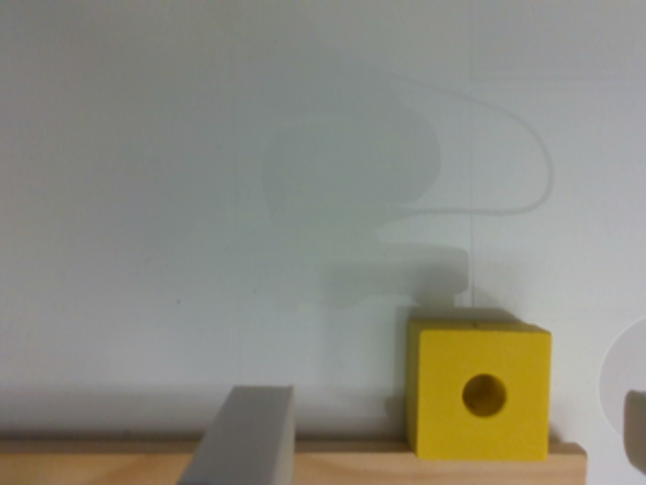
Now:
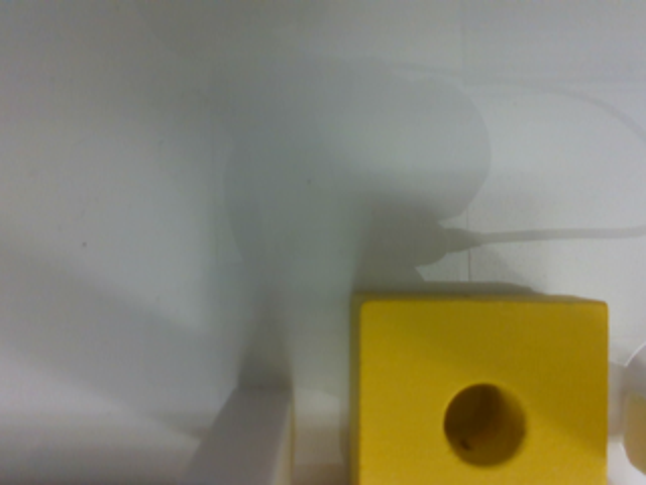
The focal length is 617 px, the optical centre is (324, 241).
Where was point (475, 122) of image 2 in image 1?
[481, 218]
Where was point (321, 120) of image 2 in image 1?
[391, 217]
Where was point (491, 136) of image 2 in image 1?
[491, 227]
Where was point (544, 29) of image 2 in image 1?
[523, 164]
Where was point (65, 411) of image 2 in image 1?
[242, 384]
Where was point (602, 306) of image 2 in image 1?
[548, 334]
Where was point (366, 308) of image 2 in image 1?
[422, 334]
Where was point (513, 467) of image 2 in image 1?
[499, 417]
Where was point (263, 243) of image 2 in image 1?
[356, 289]
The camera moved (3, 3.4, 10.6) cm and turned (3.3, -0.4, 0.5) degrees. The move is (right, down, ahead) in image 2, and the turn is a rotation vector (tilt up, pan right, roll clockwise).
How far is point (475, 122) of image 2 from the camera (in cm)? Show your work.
In image 1: (481, 218)
Lens distortion: small
Corrected for the turn = (481, 218) rotated by (-3.3, 0.4, -0.5) degrees = (485, 252)
Parallax in y = 252 - 122 = 130 px
Pixels from centre = 252 - 241 = 11 px
Depth = (focal length × move down - pixels from centre × move ahead) / parallax = (617 × 3.4 - 11 × 10.6) / 130 = (2097.8 - 116.6) / 130 = 1981.2 / 130 = 15.2 cm
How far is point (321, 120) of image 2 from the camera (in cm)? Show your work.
In image 1: (391, 217)
Lens distortion: small
Corrected for the turn = (391, 217) rotated by (-3.3, 0.4, -0.5) degrees = (395, 252)
Parallax in y = 252 - 120 = 132 px
Pixels from centre = 252 - 241 = 11 px
Depth = (focal length × move down - pixels from centre × move ahead) / parallax = (617 × 3.4 - 11 × 10.6) / 132 = (2097.8 - 116.6) / 132 = 1981.2 / 132 = 15.0 cm
